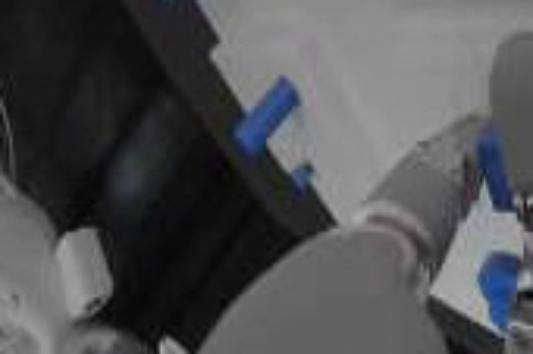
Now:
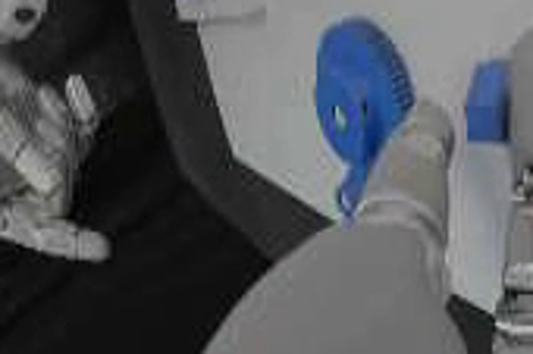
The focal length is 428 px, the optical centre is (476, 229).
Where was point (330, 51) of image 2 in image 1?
[502, 284]
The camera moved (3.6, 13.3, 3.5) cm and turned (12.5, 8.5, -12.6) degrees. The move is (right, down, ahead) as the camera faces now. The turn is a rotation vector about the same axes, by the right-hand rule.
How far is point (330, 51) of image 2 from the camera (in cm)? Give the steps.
In image 1: (502, 284)
Lens distortion: too large to triangulate
Depth: about 17.9 cm
